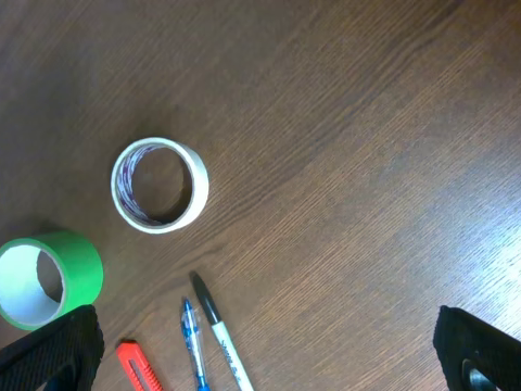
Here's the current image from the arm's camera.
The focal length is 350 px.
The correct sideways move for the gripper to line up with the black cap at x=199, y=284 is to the left.
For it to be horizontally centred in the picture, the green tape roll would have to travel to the right.
